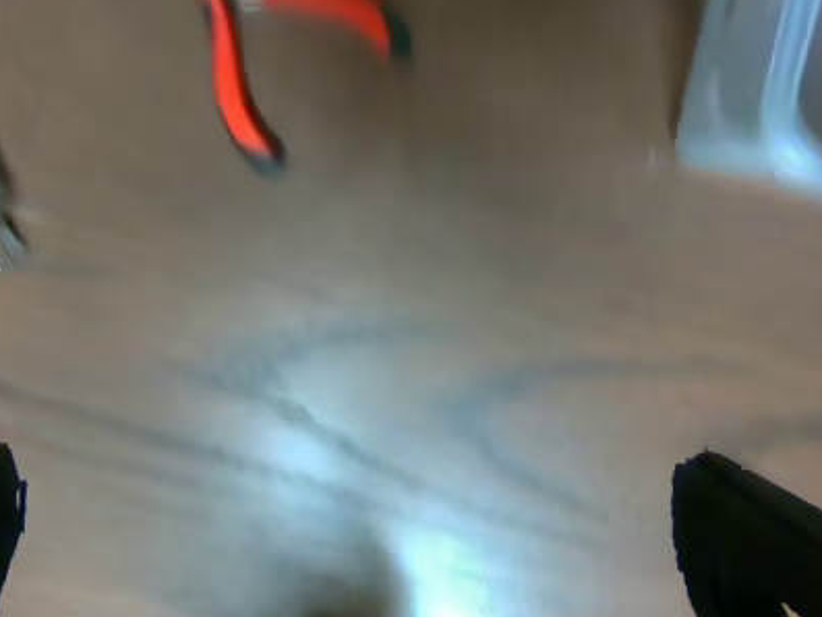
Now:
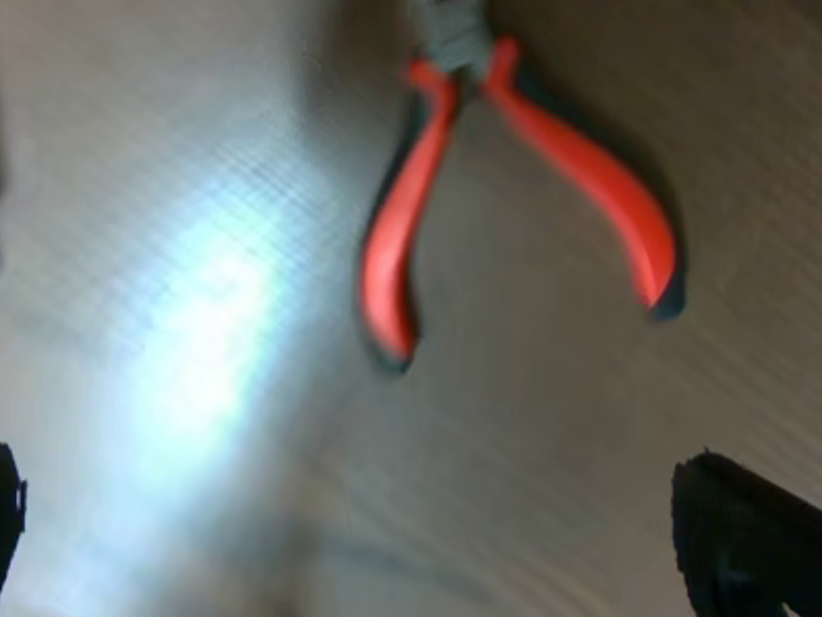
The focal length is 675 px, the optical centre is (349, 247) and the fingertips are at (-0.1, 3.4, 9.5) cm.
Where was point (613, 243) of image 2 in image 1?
[350, 34]
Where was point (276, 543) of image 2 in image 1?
[273, 360]
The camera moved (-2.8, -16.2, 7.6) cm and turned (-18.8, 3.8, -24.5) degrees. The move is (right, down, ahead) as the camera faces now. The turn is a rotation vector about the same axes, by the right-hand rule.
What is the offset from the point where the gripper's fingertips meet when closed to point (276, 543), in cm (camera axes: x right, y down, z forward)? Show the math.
Match in image 1: (273, 360)
Lens distortion: small
Corrected for the turn = (273, 360) rotated by (18.8, -3.8, 24.5) degrees = (234, 91)
Shift in y = 91 - 543 = -452 px
Pixels from centre = 91 - 247 = -156 px
Depth = (focal length · move down - pixels from centre · move ahead) / shift = (675 · (-16.2) - (-156) · 7.6) / (-452) = (-10935 - (-1185.6)) / (-452) = -9749.4 / (-452) = 21.6 cm
Right of the camera = (x - centre x) · depth / focal length = (276 - 349) · 21.6 / 675 = -2.3 cm
Down from the camera = (y - centre y) · depth / focal length = (543 - 247) · 21.6 / 675 = 9.5 cm
Offset = (right, down, depth) - fingertips = (-2.3, 9.5, 21.6) - (-0.1, 3.4, 9.5) = (-2.2, 6.1, 12.1) cm
Between the fingers? no
